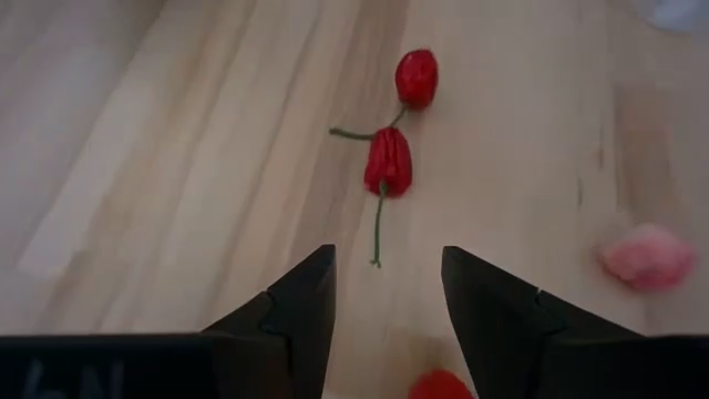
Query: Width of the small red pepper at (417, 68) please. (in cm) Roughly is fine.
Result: 2 cm
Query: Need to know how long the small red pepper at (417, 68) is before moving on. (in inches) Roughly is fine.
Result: 1 in
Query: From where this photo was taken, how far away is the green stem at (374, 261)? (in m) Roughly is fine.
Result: 0.15 m
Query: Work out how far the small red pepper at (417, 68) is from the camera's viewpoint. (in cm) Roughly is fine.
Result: 16 cm
